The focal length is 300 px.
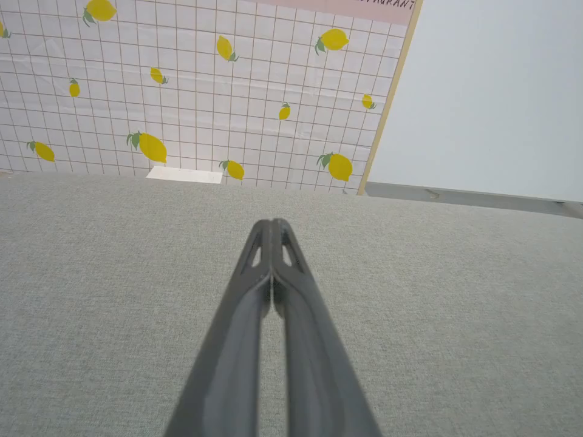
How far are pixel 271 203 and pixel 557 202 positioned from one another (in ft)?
5.126

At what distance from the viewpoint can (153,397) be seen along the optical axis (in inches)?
7.02

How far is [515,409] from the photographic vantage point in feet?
0.715

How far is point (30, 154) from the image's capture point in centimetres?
82.7

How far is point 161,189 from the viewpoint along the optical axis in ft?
1.288

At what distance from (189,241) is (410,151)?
1.049 meters

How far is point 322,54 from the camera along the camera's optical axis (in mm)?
779

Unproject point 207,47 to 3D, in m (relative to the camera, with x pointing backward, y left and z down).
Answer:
(-0.732, 0.216, -0.443)

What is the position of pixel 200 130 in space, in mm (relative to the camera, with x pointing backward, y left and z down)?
(-849, 267, -261)

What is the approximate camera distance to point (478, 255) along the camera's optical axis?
1.203 ft

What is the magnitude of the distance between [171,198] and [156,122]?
0.563 meters

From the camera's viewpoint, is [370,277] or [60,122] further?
[60,122]

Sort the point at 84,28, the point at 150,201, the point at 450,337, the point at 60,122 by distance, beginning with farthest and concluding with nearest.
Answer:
the point at 60,122 > the point at 84,28 > the point at 150,201 > the point at 450,337

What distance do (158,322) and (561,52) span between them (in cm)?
141.6

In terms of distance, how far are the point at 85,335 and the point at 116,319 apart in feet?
0.074

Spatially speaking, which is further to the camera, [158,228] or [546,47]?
[546,47]

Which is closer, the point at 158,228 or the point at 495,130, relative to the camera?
the point at 158,228

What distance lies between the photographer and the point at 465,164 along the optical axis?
121.2cm

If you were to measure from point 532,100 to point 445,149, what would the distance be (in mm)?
323

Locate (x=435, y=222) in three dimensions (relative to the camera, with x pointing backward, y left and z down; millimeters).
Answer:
(-423, -192, 5)

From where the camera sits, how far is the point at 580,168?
4.197 feet

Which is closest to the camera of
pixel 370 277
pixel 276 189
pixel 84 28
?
pixel 370 277

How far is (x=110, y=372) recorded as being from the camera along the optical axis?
18.5 cm
